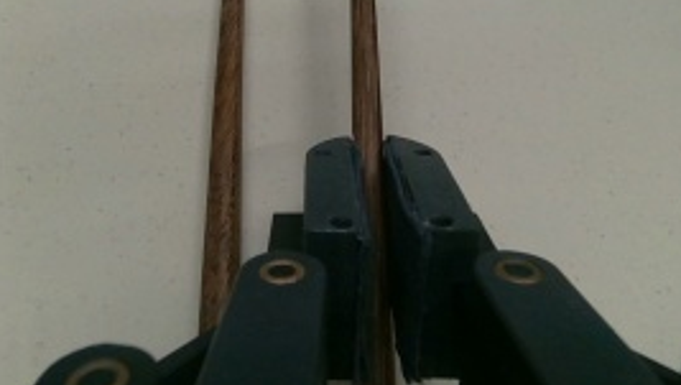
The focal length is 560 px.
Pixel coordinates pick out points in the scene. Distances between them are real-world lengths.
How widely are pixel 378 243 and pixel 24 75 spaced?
3.56 inches

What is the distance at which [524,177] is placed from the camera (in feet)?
0.424

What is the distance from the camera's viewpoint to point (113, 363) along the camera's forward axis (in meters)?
0.058

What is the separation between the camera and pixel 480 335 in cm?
7.0

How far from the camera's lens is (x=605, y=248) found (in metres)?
0.124

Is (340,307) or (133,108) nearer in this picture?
(340,307)

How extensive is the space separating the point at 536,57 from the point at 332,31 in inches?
2.15

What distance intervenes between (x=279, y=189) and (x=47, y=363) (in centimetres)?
5.3

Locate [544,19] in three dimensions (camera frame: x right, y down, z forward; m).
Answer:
(0.057, -0.049, 0.155)

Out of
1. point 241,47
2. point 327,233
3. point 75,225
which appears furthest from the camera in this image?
point 241,47

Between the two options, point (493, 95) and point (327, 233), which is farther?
point (493, 95)

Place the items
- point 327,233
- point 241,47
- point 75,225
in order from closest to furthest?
point 327,233 < point 75,225 < point 241,47

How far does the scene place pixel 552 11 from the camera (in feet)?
0.513

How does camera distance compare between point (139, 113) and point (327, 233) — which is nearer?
point (327, 233)

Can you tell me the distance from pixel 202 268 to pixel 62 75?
5.8 centimetres

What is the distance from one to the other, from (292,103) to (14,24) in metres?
0.071

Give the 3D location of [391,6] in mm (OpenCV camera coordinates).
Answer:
(14, -51, 148)

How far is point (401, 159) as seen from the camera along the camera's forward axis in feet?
0.305

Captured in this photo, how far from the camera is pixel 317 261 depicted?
73 mm

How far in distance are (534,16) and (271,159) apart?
0.288ft

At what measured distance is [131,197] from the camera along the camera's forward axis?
0.112 metres

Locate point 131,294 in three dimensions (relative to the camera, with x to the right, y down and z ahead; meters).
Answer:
(-0.039, 0.019, 0.103)

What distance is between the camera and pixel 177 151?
118 mm
